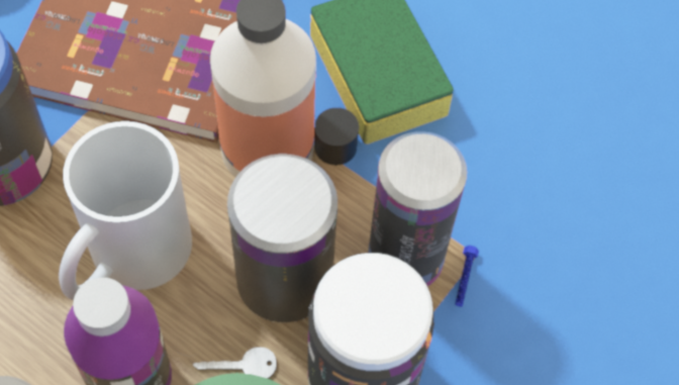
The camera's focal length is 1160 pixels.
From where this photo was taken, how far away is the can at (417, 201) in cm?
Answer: 68.0 cm.
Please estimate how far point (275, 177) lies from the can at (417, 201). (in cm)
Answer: 8.7 cm.
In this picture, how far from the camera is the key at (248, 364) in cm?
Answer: 76.6 cm.
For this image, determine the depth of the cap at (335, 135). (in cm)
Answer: 81.9 cm.
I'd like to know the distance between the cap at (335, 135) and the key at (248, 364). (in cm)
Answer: 17.2 cm.
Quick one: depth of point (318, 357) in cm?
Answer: 67.6 cm.
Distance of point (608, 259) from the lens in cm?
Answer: 81.4 cm.
